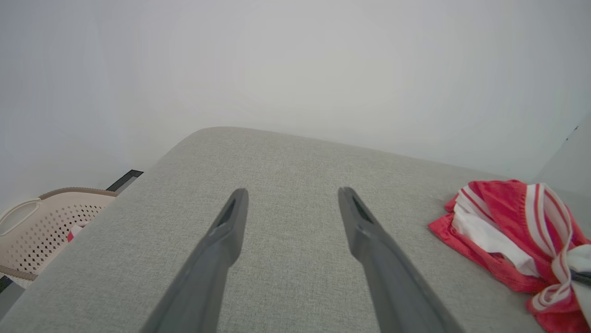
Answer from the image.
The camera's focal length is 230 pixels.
If I'm looking through this camera, how far away is the spot seen at [498, 222]? Answer in cm. No need to be exact. Answer: 28
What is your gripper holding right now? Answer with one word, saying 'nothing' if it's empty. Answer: Nothing
Measure the straight-line distance from the surface at [412, 233] to the spot seen at [498, 222]. Answer in cm. No need to be exact. Answer: 11
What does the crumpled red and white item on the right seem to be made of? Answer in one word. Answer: Fabric
How far does the surface at [474, 47] lie from the point of view of this shot? Answer in cm. No need to be exact. Answer: 52
Where along the depth axis is the surface at [344, 35], counting from the camera? Answer in cm. No need to be exact. Answer: 52
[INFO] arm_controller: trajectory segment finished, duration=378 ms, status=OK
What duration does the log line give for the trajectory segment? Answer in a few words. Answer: 378 ms
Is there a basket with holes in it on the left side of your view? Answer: Yes, there is.
